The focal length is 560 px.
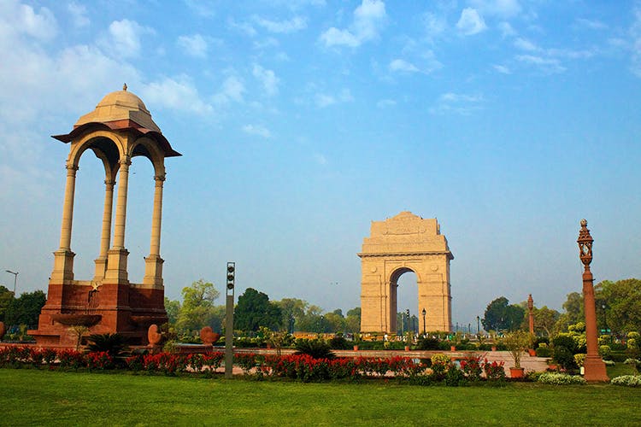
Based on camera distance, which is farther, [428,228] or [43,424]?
[428,228]

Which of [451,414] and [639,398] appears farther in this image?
[639,398]

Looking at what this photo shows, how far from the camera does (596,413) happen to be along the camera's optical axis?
10773 millimetres

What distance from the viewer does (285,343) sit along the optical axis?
40969 millimetres

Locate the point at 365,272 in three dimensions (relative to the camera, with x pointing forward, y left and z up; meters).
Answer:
(69.75, -5.55, -7.35)

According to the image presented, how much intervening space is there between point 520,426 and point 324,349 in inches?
319

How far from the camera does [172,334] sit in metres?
21.5

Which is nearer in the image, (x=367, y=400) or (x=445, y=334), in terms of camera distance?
(x=367, y=400)

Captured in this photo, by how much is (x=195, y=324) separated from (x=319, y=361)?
183 feet

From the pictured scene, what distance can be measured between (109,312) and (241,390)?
1114 cm

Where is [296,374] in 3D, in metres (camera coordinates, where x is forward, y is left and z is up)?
(15.89, 0.66, -4.54)

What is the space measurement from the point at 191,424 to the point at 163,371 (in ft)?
25.5

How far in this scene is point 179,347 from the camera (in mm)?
22594

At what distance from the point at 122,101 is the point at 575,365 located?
2209 cm

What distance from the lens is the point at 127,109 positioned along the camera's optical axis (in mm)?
25438

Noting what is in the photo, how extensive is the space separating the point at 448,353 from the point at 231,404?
23.1 metres

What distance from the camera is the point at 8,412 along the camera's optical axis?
9812 mm

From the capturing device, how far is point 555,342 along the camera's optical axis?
1137 inches

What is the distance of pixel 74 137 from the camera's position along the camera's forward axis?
2489 centimetres

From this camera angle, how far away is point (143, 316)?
23672 mm

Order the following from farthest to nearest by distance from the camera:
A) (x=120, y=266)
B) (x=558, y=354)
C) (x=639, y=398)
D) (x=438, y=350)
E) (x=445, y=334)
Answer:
(x=445, y=334), (x=438, y=350), (x=120, y=266), (x=558, y=354), (x=639, y=398)

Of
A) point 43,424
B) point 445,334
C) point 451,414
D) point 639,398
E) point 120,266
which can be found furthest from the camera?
point 445,334

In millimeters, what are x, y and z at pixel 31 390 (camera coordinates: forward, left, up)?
(12430, 6382, -3912)
